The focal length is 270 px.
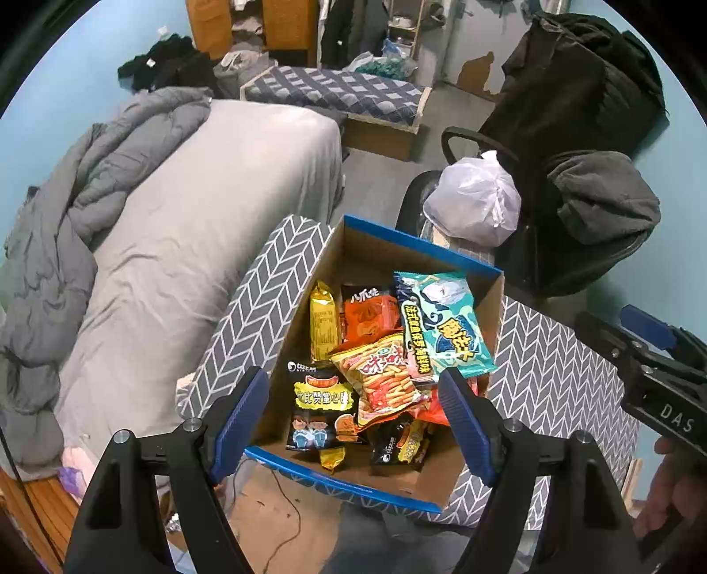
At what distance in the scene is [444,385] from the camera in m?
0.112

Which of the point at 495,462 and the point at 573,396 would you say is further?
the point at 573,396

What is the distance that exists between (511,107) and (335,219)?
0.992 m

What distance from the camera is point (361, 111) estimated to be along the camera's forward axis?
4.043 feet

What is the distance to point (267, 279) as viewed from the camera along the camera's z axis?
0.418 m

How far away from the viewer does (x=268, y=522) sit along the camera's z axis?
0.798 meters

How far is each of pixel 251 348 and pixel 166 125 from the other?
1164mm

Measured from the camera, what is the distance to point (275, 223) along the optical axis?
0.870 meters

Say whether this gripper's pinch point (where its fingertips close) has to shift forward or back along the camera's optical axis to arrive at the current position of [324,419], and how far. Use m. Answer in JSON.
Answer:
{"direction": "forward", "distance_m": 0.126}

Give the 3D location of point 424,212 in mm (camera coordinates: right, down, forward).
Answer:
(205, -240, 719)

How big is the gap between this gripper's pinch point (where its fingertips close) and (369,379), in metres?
0.107

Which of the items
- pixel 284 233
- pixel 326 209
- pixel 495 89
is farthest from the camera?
pixel 495 89

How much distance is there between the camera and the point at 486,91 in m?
1.930

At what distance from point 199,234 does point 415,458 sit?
0.814 meters

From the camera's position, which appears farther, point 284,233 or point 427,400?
point 284,233

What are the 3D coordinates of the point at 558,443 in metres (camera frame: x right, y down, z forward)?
(0.072, 0.051, 0.064)

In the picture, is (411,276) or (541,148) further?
(541,148)

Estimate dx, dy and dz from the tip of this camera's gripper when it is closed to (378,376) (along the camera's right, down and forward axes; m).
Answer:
(0.023, 0.035, 0.101)

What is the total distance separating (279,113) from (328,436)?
1243mm

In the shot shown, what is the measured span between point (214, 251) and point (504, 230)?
825 mm

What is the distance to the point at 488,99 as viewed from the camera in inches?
78.65

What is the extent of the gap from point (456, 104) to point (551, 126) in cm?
173.5

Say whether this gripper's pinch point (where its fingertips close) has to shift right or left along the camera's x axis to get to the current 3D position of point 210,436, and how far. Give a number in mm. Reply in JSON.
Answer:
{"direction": "left", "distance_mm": 46}

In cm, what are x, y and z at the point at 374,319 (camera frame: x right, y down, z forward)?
(2.6, 2.6, 31.5)

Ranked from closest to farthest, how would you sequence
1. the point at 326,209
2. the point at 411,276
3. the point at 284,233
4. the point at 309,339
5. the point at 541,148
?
the point at 309,339, the point at 411,276, the point at 284,233, the point at 541,148, the point at 326,209

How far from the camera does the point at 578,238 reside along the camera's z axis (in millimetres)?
463

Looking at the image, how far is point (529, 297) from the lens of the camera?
0.518 m
